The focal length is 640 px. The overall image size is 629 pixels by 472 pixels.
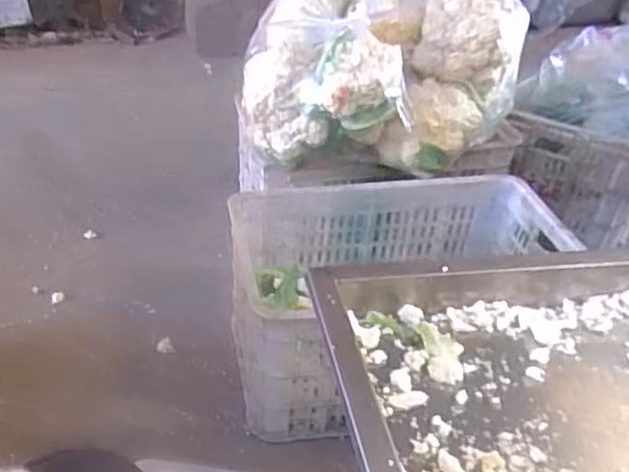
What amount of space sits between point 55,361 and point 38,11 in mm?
1395

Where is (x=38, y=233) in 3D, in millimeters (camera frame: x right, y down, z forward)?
(-627, -7, 1391)

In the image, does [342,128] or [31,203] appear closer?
[342,128]

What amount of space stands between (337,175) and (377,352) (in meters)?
0.658

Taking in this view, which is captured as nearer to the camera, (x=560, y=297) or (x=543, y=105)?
(x=560, y=297)

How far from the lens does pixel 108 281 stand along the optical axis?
1.312 metres

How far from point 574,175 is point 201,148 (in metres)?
0.910

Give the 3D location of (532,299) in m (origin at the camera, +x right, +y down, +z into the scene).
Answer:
(0.216, 0.070, 0.696)

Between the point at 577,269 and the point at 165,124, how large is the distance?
4.752 feet

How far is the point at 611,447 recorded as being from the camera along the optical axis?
0.551 meters

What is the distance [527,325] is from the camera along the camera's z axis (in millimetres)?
669

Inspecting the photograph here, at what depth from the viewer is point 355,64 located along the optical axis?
3.593 feet

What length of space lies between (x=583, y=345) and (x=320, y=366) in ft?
1.244

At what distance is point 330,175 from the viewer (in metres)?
1.238

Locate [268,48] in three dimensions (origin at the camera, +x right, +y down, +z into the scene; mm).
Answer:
(-88, -312, 1175)

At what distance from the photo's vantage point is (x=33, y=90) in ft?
6.154

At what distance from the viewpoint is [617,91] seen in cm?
132.8

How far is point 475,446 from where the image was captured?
54.0cm

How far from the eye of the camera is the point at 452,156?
120.0 centimetres

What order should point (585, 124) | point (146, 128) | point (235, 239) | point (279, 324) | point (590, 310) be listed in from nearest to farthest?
point (590, 310)
point (279, 324)
point (235, 239)
point (585, 124)
point (146, 128)

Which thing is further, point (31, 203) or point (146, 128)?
point (146, 128)

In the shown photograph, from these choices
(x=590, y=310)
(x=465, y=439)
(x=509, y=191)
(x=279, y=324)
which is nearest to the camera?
(x=465, y=439)

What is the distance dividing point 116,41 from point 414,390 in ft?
6.475
